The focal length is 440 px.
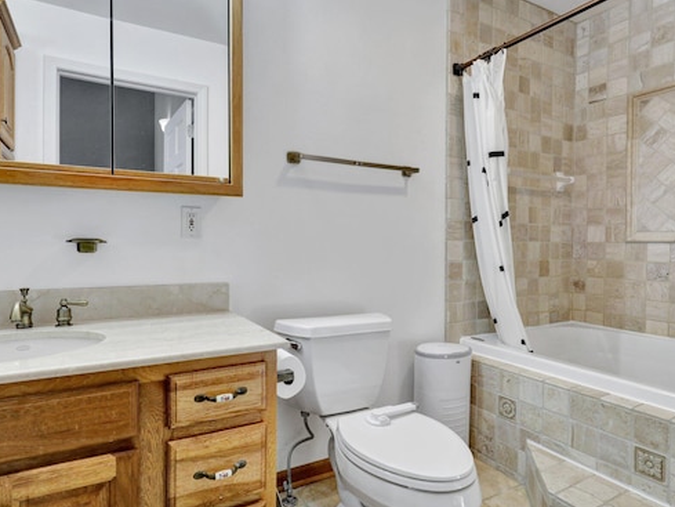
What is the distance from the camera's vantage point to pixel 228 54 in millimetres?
1608

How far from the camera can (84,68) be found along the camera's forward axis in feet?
4.58

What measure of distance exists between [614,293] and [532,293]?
0.50 metres

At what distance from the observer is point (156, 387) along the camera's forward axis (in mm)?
1068

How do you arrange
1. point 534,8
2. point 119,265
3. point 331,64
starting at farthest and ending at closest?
point 534,8 → point 331,64 → point 119,265

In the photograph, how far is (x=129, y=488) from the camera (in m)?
1.04

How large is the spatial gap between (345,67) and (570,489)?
1.95m

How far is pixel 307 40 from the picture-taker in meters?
1.92

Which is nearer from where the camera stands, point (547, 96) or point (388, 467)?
point (388, 467)

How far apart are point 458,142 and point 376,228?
73 cm

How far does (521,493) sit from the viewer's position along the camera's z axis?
1.94 metres

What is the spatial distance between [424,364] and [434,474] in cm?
89

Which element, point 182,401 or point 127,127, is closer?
point 182,401

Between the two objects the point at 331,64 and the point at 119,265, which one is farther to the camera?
the point at 331,64

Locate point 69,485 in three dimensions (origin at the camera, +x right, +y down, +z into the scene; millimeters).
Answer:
(-596, 515, 970)

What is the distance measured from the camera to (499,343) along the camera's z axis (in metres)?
2.30

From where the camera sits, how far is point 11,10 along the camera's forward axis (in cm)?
130

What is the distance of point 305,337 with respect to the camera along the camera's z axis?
1.67m

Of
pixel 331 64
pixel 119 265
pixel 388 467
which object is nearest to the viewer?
pixel 388 467

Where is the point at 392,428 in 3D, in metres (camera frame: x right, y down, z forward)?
(0.19, 0.60, 1.53)

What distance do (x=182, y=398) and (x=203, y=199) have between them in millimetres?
833

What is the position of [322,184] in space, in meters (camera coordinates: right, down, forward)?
(-0.07, -0.31, 1.98)

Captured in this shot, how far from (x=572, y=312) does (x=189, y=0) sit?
2838 millimetres
